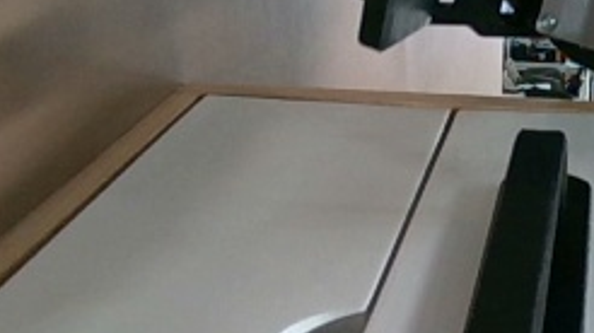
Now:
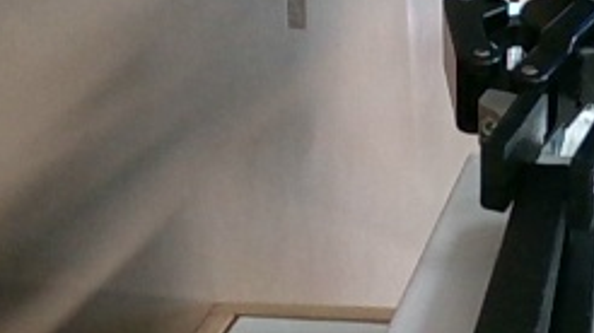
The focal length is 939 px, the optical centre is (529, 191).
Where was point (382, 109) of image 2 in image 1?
out of view
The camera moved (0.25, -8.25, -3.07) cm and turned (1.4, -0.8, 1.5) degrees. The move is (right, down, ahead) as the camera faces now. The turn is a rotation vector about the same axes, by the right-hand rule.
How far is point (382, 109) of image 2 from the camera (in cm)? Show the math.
Match in image 1: out of view, so can't triangulate
Depth: about 73.2 cm
